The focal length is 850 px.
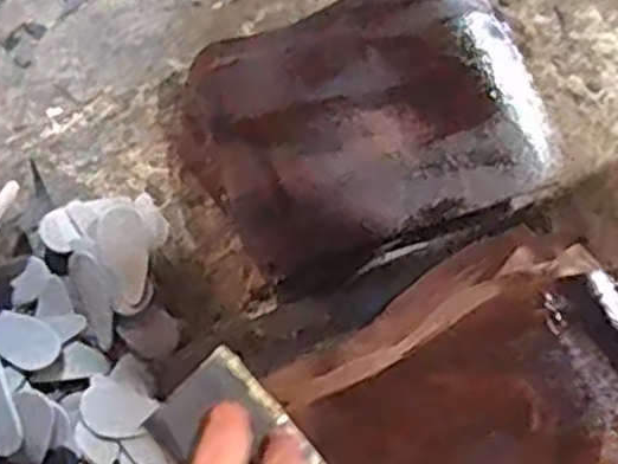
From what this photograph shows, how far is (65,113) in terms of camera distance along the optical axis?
0.64 meters

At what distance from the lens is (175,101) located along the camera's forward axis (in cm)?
65.2

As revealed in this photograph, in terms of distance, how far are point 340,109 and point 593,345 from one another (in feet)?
0.85

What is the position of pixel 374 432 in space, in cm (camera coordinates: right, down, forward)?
(3.3, 10.4, 45.9)

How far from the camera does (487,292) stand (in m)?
0.50

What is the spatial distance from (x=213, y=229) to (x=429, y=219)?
16.4 centimetres

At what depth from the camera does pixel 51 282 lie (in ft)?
1.95

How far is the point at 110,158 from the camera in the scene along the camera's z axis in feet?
2.10

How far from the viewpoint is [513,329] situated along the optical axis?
485mm

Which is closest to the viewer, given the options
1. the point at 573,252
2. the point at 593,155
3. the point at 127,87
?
the point at 573,252

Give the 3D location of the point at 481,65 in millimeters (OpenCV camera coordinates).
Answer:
(138, -134, 685)

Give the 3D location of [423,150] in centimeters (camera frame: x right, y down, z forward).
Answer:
(8.8, -6.3, 66.2)

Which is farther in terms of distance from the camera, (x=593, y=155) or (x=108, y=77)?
(x=593, y=155)

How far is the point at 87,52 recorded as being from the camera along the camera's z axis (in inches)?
26.38

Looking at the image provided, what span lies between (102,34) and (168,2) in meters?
0.07

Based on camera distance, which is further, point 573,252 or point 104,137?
point 104,137

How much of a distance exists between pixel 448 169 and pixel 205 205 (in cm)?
18.8

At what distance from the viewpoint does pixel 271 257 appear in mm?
640

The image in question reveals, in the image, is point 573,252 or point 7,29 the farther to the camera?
point 7,29

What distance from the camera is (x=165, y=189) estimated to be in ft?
2.12

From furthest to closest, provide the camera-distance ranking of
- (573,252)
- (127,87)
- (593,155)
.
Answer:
(593,155) → (127,87) → (573,252)

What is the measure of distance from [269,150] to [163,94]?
0.10 meters

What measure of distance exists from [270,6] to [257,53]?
0.08 metres
